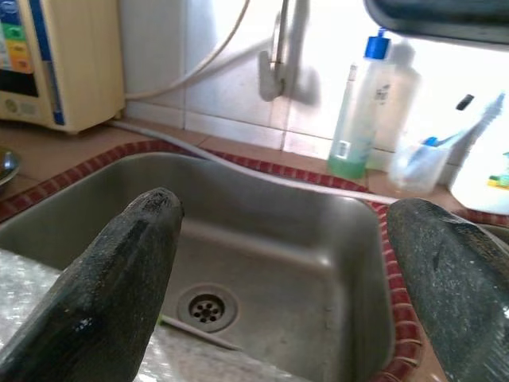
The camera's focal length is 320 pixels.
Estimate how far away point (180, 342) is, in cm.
19.1
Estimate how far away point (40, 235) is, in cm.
37.7
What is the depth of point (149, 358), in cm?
17.6
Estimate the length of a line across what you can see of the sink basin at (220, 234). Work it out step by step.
Real size ≈ 23.5 cm
Opposite edges: (183, 322), (246, 175)
Size in pixels = √((246 - 183)² + (322 - 175)²) = 160 px
